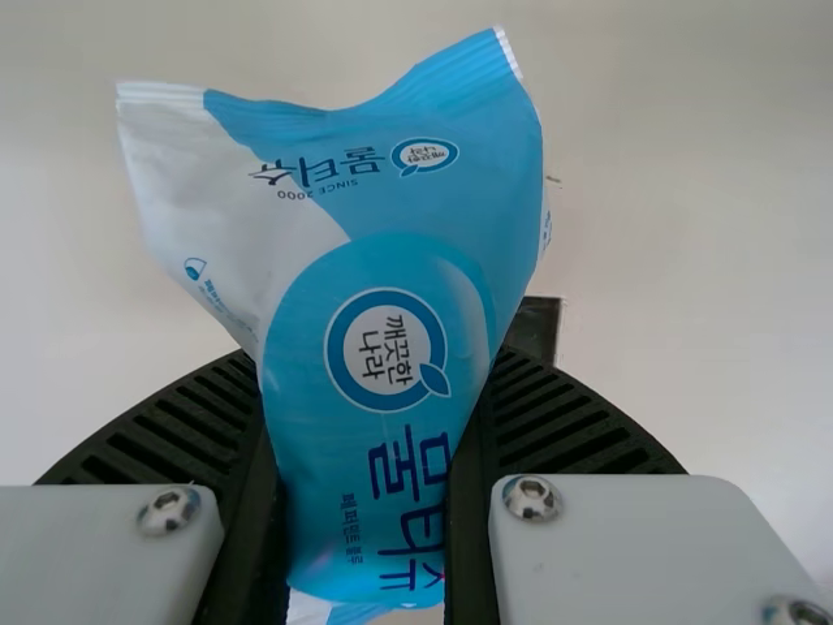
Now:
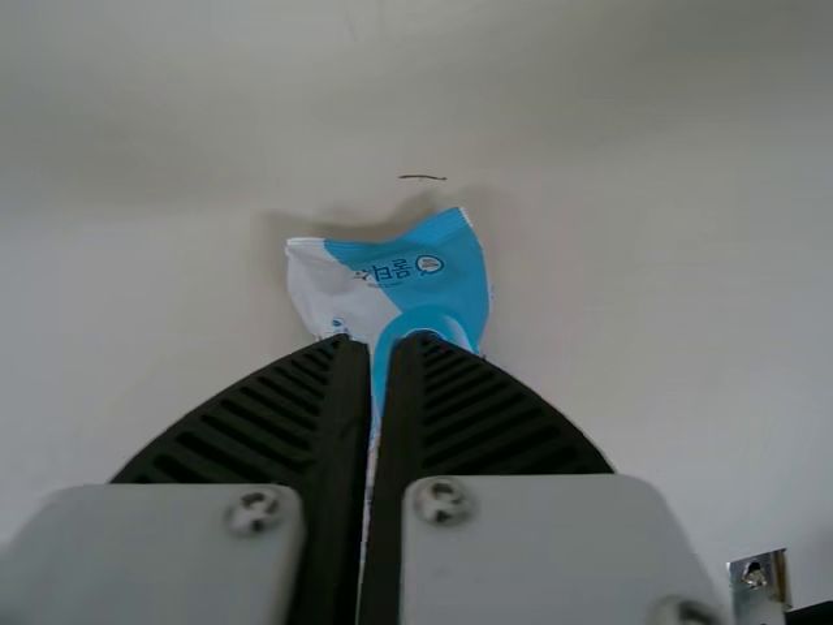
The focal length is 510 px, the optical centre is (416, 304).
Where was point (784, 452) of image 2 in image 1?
[802, 507]
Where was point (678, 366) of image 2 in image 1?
[730, 413]
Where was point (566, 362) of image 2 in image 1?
[627, 392]
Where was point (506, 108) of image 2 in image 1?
[633, 119]
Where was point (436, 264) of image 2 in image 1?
moved
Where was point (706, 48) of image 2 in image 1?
out of view
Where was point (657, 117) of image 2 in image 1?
[780, 158]
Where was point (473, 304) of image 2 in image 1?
moved
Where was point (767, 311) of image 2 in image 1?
[827, 374]
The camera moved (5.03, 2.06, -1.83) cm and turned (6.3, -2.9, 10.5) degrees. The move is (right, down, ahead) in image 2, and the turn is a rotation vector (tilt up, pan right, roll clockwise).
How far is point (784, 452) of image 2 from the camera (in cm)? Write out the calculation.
In image 1: (802, 507)
Lens distortion: small
Corrected for the turn = (802, 507) rotated by (-6.3, 2.9, -10.5) degrees = (902, 501)
Shift in x = 902 - 784 = 118 px
Pixels from centre = 902 - 416 = 486 px
Depth = (focal length * move right - pixels from centre * move ahead) / shift = (510 * 5.03 - 486 * (-1.83)) / 118 = (2565.3 - (-889.38)) / 118 = 3454.68 / 118 = 29.3 cm
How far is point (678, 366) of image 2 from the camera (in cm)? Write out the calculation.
In image 1: (730, 413)
Lens distortion: small
Corrected for the turn = (730, 413) rotated by (-6.3, 2.9, -10.5) degrees = (796, 412)
Shift in x = 796 - 678 = 118 px
Pixels from centre = 796 - 416 = 380 px
Depth = (focal length * move right - pixels from centre * move ahead) / shift = (510 * 5.03 - 380 * (-1.83)) / 118 = (2565.3 - (-695.4)) / 118 = 3260.7 / 118 = 27.6 cm
